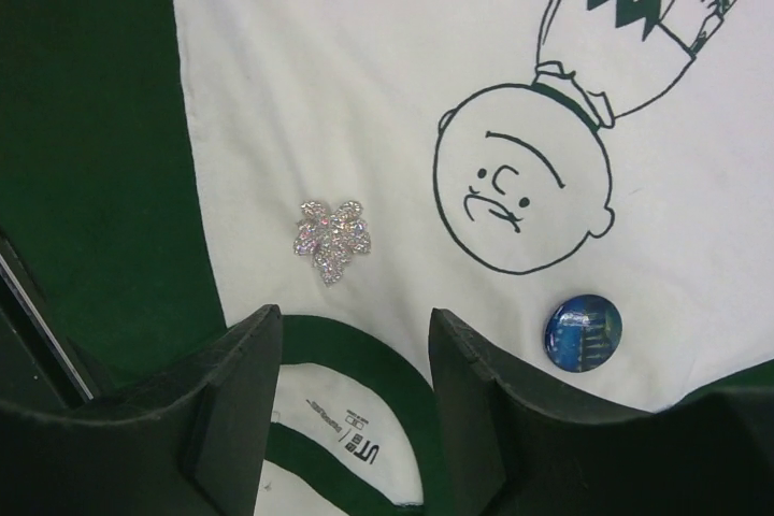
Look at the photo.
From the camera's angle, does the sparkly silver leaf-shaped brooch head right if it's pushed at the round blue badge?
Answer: Yes.
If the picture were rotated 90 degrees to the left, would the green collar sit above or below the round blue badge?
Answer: Below.
